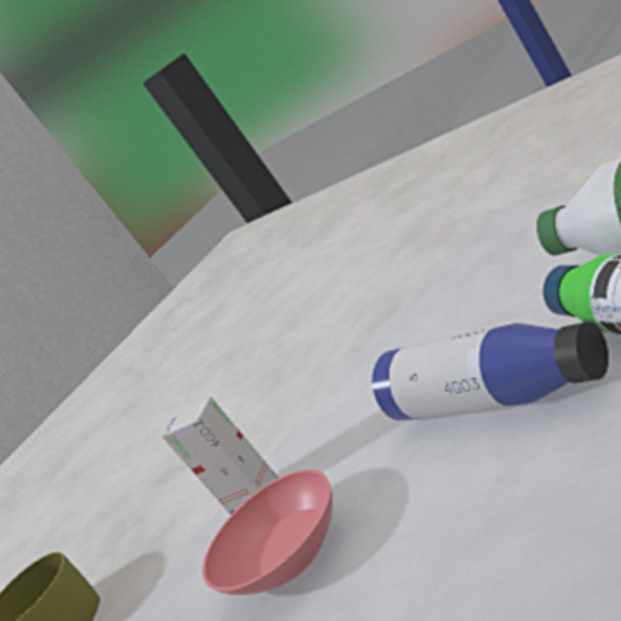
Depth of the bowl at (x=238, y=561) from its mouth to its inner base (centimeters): 1.8 cm
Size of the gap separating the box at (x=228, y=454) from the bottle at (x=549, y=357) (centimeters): 9.8 cm
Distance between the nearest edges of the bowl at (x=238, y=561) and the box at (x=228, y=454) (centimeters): 2.3 cm
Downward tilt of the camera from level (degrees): 18 degrees
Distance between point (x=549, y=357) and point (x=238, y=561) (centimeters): 21.5 cm
